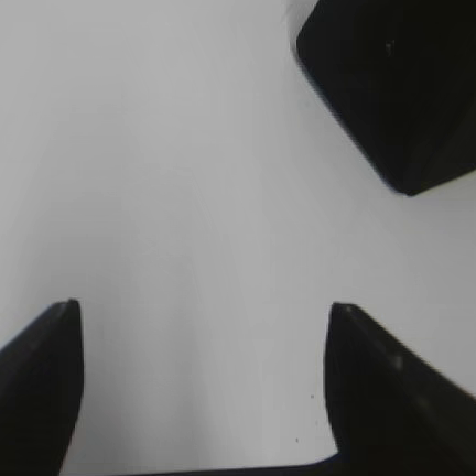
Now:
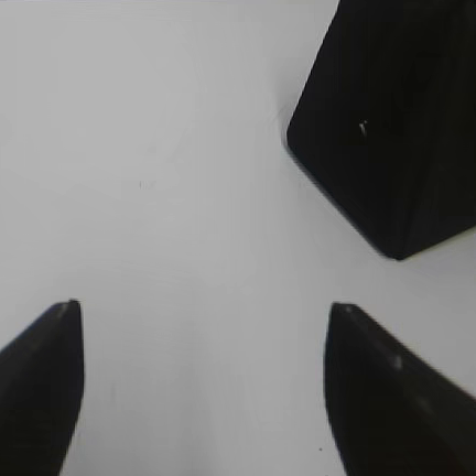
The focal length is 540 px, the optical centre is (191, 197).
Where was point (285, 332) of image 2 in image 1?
[286, 278]
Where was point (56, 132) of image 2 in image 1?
[27, 29]
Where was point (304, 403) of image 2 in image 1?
[303, 356]
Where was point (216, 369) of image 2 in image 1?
[213, 319]
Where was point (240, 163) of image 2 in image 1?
[242, 74]
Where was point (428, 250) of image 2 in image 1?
[444, 185]
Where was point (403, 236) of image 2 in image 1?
[421, 173]
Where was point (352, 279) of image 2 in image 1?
[359, 218]
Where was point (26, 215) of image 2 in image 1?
[0, 137]
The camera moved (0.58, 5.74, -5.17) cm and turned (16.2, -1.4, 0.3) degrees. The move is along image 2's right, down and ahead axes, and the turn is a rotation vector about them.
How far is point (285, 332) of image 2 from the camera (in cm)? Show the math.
Same point in image 1: (286, 278)
Lens distortion: small
With the camera's turn undone = (286, 278) rotated by (-16.2, 1.4, -0.3) degrees = (310, 446)
Shift in y = 446 - 332 = 114 px
Pixels from centre = 446 - 197 = 249 px
Depth = (focal length * move down - pixels from centre * move ahead) / shift = (540 * 5.74 - 249 * (-5.17)) / 114 = (3099.6 - (-1287.33)) / 114 = 4386.93 / 114 = 38.5 cm
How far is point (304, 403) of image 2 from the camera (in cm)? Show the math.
Same point in image 1: (303, 356)
Lens distortion: small
With the camera's turn undone = (303, 356) rotated by (-16.2, 1.4, -0.3) degrees = (335, 543)
Shift in y = 543 - 403 = 140 px
Pixels from centre = 543 - 197 = 346 px
Depth = (focal length * move down - pixels from centre * move ahead) / shift = (540 * 5.74 - 346 * (-5.17)) / 140 = (3099.6 - (-1788.82)) / 140 = 4888.42 / 140 = 34.9 cm
